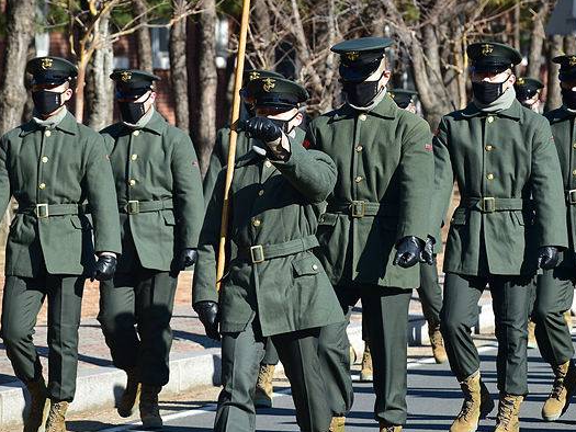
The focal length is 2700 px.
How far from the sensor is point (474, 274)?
1487cm

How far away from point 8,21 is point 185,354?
1372 cm

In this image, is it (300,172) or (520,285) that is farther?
(520,285)

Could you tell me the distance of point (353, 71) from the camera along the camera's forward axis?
13104 millimetres

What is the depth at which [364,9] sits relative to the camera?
122 ft

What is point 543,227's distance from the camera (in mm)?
14594

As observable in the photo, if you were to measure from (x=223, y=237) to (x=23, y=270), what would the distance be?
289cm

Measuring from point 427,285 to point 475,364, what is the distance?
489 cm

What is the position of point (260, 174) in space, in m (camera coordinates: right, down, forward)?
(-0.12, -0.18, 12.02)

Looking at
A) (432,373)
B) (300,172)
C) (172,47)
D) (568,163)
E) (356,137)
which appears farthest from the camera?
(172,47)

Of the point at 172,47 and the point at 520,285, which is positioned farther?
the point at 172,47

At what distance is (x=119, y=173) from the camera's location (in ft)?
55.5

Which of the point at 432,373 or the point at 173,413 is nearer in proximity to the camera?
the point at 173,413

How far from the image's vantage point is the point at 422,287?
19.9 meters

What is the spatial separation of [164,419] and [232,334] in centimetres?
497

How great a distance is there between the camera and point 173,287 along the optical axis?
17097 millimetres

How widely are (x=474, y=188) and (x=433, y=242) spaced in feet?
2.10

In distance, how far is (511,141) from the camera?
1483 centimetres

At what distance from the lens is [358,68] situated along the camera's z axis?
1307 cm

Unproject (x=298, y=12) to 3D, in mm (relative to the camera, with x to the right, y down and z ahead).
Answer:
(145, -2700, 35889)

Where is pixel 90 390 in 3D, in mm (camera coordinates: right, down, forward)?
(-1274, 1130, 17429)

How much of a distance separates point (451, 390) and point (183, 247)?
2.72 meters

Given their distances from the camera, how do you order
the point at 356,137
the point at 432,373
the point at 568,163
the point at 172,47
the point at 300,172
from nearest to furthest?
1. the point at 300,172
2. the point at 356,137
3. the point at 568,163
4. the point at 432,373
5. the point at 172,47
